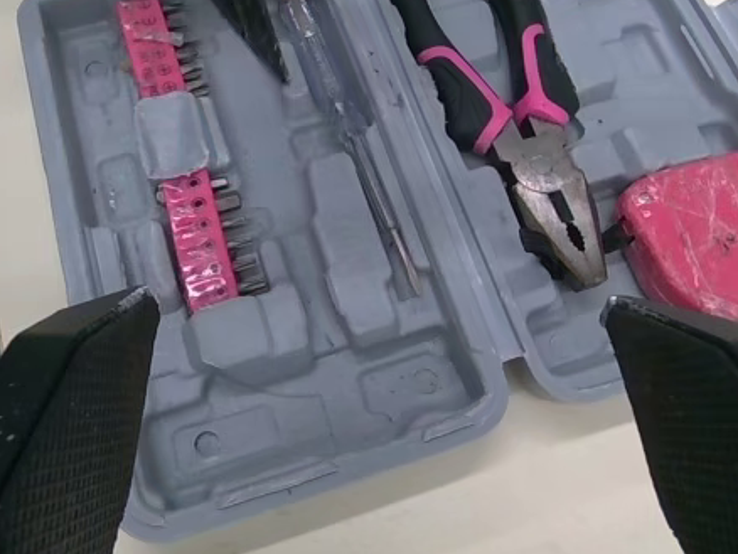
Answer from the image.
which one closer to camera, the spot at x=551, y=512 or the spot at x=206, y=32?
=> The spot at x=551, y=512.
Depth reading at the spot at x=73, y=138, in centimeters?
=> Approx. 22.5 centimetres.
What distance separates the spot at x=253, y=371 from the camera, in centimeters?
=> Approx. 20.1 centimetres.
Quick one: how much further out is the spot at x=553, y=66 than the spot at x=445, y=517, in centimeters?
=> Approx. 3.9 centimetres.
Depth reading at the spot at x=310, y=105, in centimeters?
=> Approx. 23.6 centimetres.
